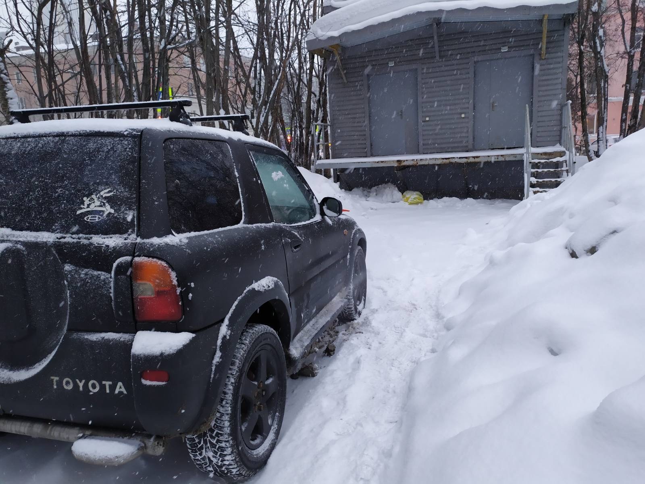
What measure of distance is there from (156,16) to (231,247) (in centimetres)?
1346

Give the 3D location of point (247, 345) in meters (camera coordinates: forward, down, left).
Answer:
(2.16, 0.52, 0.38)

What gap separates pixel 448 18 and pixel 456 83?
203cm

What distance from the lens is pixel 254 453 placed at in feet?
7.47

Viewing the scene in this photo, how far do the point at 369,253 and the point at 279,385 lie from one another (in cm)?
479

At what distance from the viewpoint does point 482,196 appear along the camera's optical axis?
13.9 m

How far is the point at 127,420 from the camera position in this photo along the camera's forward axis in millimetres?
1817

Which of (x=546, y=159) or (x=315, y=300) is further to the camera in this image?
(x=546, y=159)

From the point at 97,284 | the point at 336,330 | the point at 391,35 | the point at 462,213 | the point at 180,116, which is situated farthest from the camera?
the point at 391,35

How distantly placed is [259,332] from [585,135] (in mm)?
22361

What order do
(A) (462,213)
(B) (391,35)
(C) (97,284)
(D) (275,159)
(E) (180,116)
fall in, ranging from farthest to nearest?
(B) (391,35)
(A) (462,213)
(D) (275,159)
(E) (180,116)
(C) (97,284)

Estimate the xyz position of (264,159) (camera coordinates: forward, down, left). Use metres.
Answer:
(3.02, -0.58, 0.41)

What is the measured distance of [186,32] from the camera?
1280cm

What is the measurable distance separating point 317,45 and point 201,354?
12.8 metres

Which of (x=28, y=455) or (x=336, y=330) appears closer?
(x=28, y=455)

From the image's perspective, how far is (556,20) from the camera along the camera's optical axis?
11.9 meters

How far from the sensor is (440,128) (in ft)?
44.7

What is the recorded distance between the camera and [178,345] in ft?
5.79

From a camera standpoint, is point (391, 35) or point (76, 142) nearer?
point (76, 142)

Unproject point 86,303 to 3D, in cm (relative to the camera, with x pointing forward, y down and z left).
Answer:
(179, 26, 99)

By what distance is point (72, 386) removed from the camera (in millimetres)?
1828

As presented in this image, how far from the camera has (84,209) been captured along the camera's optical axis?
188cm

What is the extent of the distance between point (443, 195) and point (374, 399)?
12.1m
